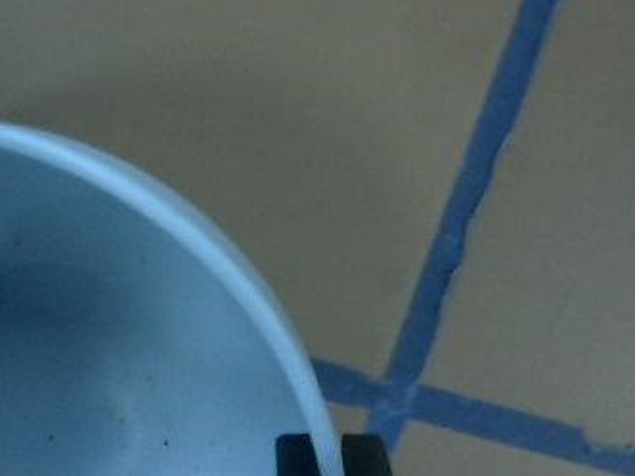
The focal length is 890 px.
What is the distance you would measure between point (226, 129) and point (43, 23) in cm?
5.2

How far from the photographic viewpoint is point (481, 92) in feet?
0.76

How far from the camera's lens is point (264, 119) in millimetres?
225

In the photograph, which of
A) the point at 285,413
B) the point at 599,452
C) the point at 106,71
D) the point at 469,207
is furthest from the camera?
the point at 599,452

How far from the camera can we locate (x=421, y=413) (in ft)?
0.81

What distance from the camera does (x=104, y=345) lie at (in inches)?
7.65

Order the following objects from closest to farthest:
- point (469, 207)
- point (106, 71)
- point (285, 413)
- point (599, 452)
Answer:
point (285, 413), point (106, 71), point (469, 207), point (599, 452)

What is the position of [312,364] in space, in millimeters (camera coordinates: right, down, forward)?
(-1, 33, 239)

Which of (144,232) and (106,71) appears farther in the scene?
(106,71)

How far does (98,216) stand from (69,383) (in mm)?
41

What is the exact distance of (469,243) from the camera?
24.0cm

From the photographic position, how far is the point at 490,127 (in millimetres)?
234

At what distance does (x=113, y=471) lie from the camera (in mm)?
197

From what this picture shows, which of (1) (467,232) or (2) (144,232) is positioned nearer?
(2) (144,232)

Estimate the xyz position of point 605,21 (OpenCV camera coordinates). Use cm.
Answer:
(7.5, -5.7, 23.4)

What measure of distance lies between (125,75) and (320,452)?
11.4cm

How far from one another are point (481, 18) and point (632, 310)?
0.299 ft

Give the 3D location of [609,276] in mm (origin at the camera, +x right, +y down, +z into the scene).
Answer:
(79, 10, 248)

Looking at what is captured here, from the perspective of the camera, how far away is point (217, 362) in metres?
0.19

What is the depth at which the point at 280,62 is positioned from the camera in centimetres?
22.3

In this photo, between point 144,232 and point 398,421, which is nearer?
point 144,232

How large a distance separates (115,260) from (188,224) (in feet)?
0.12
